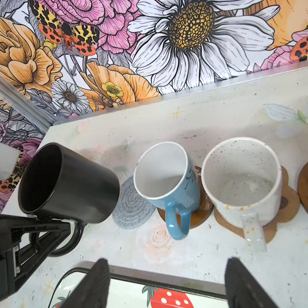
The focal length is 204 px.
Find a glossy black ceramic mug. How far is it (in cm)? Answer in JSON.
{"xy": [70, 184], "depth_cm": 23.6}
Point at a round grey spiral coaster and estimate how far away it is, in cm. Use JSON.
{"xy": [132, 209], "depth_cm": 39.7}
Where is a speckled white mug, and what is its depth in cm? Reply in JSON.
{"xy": [244, 181], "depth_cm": 31.9}
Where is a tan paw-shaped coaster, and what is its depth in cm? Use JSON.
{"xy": [289, 203], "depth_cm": 28.7}
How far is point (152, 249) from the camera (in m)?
0.345
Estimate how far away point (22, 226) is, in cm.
20.8
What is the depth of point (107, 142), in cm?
55.6
